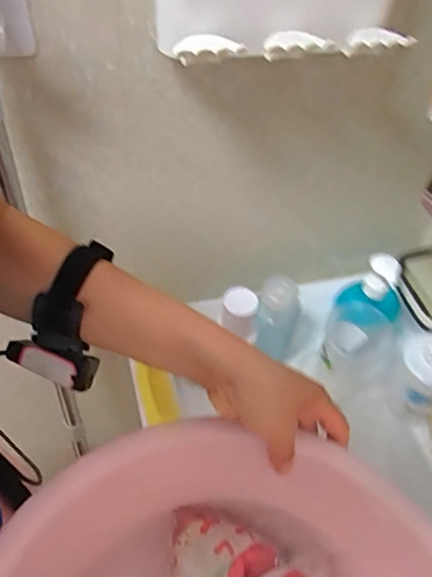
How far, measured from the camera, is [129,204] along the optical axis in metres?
0.633

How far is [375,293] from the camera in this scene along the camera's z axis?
2.285 ft

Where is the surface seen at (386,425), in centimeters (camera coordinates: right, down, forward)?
(23.8, 19.2, 73.2)

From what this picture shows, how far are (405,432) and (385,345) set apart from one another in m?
0.123

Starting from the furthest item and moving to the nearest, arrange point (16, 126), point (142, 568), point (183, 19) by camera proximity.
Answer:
point (16, 126)
point (183, 19)
point (142, 568)

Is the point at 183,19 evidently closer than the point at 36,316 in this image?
No

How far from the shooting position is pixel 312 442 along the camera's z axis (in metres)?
0.450

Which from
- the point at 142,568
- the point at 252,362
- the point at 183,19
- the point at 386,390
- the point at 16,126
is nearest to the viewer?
the point at 252,362

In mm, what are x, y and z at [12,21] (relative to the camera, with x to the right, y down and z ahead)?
(-173, -226, 487)

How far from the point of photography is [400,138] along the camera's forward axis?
65.6 centimetres

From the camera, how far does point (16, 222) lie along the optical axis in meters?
0.407

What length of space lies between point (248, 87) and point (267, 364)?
303 millimetres

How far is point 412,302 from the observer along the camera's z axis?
69.4cm

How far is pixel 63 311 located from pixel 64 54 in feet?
0.845

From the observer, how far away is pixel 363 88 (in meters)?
0.614

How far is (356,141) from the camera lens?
65.5 centimetres

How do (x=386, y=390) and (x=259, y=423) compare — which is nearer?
(x=259, y=423)

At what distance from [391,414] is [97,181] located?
1.597 feet

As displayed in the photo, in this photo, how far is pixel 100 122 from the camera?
0.573 meters

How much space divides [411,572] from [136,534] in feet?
0.748

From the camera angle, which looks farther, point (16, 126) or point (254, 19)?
point (16, 126)

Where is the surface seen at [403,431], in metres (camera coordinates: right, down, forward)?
(0.258, 0.198, 0.718)

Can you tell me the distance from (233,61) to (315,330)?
38.9cm
